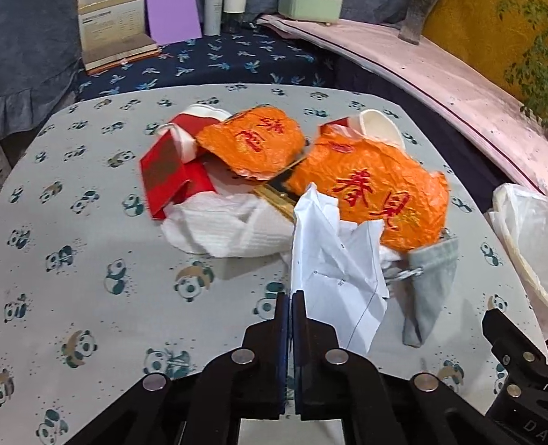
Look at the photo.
How far is the point at (161, 256) from me, looking through this camera?
23.8 cm or so.

What's the as-the-crow-flies distance from the point at (323, 162) to the point at (497, 337)?
The distance is about 19.7 cm.

how much farther is the point at (132, 158) compared to the crumpled white paper sheet at (336, 268)
That's about 17.8 cm.

Next: the point at (323, 162) or the point at (444, 62), which is closer to the camera?
The point at (323, 162) is nearer the lens.

Depth of the point at (420, 71) from the viewer?
Its depth is about 61.4 cm.

Where along the depth axis is the point at (236, 274), counting from the camera?
That's 23.5 cm.

How far do you reckon the crumpled white paper sheet at (336, 268) is from the point at (420, 71)?
roughly 72.6 cm

